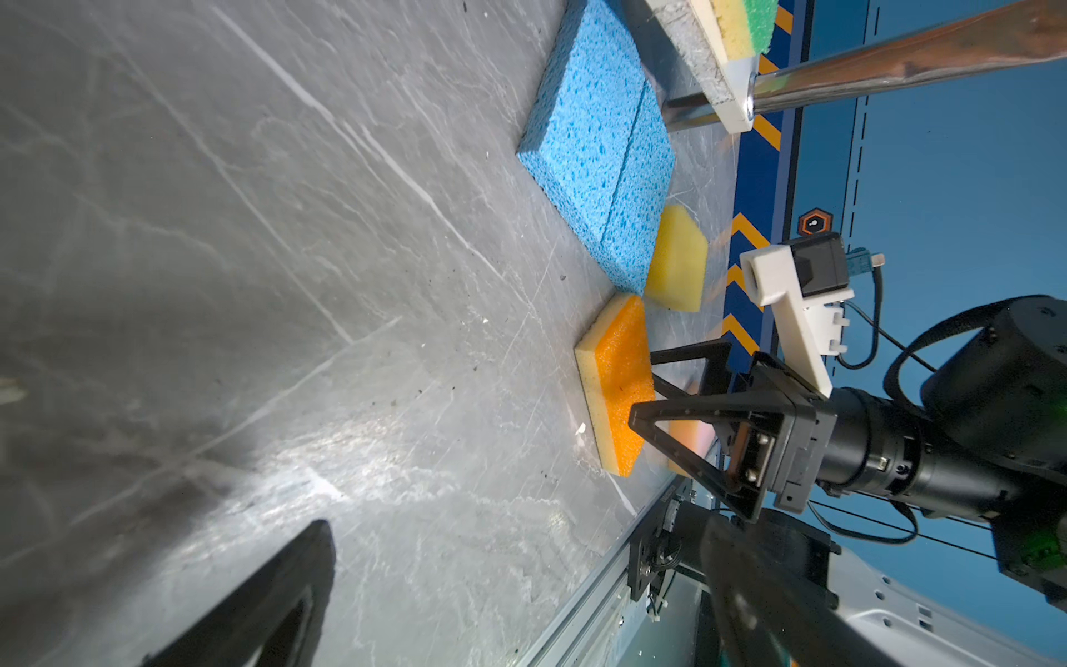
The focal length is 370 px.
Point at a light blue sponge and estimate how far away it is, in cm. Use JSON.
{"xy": [628, 244], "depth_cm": 25.7}
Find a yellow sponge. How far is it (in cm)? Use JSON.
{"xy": [679, 258], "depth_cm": 32.1}
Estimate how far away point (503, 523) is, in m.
0.205
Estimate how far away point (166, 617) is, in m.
0.096
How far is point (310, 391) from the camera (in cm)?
11.9
